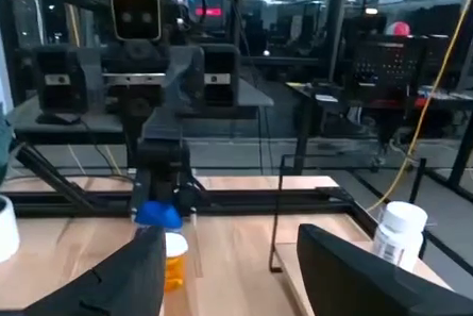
<question>To lose sight of the white bottle near column 397, row 244 as quickly as possible by panning, which way should the camera go, left or right?
1. left 2. right</question>
<answer>1.</answer>
<question>After spinning the image half a turn, is the white bottle near column 397, row 244 on the right-hand side?
1. no 2. yes</question>
<answer>1.</answer>
